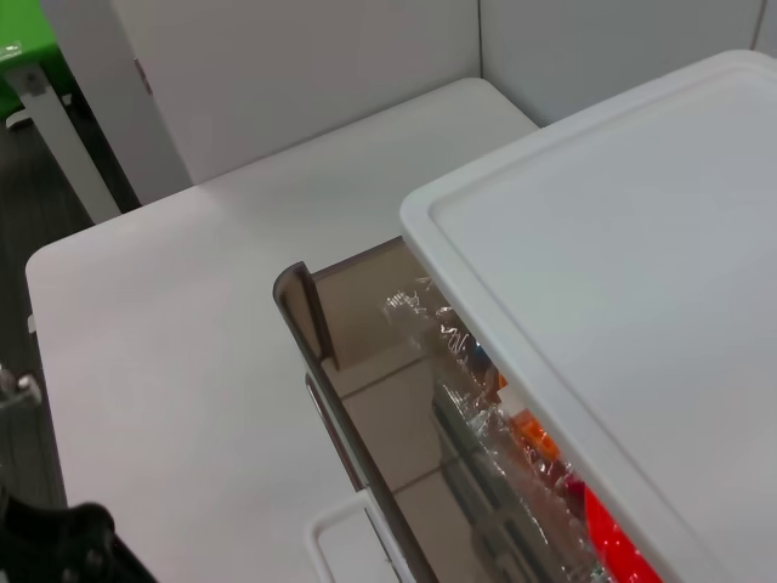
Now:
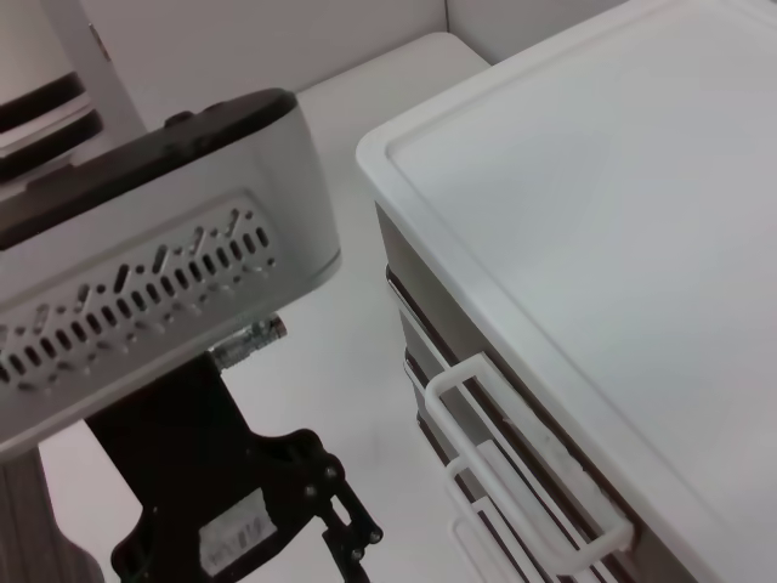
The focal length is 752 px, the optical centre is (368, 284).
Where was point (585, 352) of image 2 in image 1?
[626, 430]
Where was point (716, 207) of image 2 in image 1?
[757, 287]
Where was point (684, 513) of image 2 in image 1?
out of view
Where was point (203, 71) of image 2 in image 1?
[241, 107]
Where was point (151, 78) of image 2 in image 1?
[190, 112]
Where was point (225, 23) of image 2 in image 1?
[265, 63]
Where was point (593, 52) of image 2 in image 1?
[636, 123]
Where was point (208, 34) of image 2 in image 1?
[248, 72]
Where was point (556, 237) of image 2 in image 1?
[598, 309]
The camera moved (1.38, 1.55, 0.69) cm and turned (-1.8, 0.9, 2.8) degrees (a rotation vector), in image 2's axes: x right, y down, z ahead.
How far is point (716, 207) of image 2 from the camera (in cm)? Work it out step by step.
Match in image 1: (757, 287)
Lens distortion: small
Without the rotation = (757, 287) rotated by (1.8, -0.9, -2.8) degrees = (742, 245)
Parallax in y = 245 − 207 = 38 px
Pixels from centre = 245 − 284 = -39 px
Depth = (focal length × move down − pixels from centre × move ahead) ÷ parallax = (752 × 1.55 − (-39) × 0.69) ÷ 38 = (1165.6 − (-26.91)) ÷ 38 = 1192.51 ÷ 38 = 31.4 cm
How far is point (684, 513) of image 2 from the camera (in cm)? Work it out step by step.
Match in image 1: out of view, so can't triangulate
Estimated depth ≈ 24.0 cm
